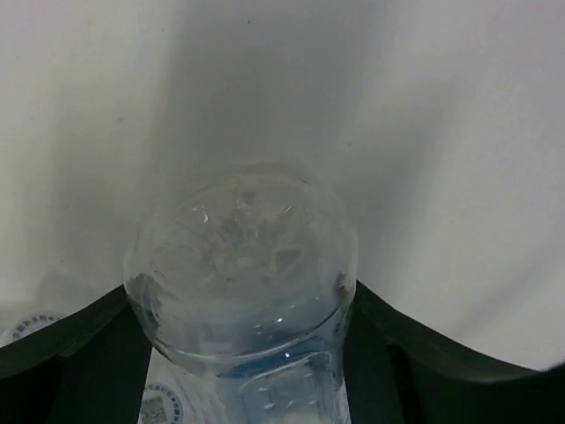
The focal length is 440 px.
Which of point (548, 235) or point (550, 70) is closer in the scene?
point (550, 70)

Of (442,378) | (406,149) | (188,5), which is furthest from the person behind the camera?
(406,149)

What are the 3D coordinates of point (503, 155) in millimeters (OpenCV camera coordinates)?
(67, -17, 138)

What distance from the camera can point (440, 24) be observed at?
11.5 centimetres

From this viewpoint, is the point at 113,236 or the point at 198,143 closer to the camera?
the point at 198,143

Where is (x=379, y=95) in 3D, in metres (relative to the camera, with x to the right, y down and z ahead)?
(0.027, -0.033, 0.127)

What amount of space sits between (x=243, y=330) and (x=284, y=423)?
0.039 metres

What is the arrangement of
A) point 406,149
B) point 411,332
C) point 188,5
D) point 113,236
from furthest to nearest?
point 113,236 > point 406,149 > point 188,5 > point 411,332

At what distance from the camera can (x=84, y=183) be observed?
0.495 ft

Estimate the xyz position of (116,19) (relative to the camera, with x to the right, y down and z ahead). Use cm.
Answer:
(-4.4, -5.1, 11.6)

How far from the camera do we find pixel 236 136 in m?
0.137

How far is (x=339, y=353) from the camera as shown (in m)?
0.136

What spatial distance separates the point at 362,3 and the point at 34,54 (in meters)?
0.091

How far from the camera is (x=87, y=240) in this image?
0.168m

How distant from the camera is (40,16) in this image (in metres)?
0.116

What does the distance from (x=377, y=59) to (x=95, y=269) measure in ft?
0.441

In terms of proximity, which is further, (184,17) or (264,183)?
(264,183)

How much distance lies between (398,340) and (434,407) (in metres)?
0.024

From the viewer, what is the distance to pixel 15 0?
0.374ft

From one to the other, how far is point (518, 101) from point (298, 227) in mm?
71

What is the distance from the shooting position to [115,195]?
0.154 meters

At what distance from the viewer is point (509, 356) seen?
204 millimetres

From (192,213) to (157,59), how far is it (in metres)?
0.045
